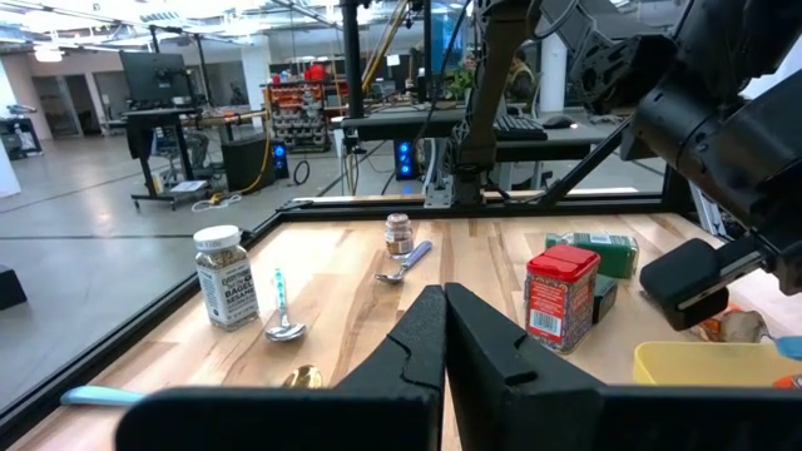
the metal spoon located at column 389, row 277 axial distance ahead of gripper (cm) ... 37.2
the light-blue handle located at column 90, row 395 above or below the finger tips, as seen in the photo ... below
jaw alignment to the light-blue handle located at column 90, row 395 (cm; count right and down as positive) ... [-28.0, +19.6]
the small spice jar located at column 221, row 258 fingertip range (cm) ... 37.5
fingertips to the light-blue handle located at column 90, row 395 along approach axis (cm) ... 17.7
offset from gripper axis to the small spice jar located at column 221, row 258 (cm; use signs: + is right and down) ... [-20.4, +11.9]
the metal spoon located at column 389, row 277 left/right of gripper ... left
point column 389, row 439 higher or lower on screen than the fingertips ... lower
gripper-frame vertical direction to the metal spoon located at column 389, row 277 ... down
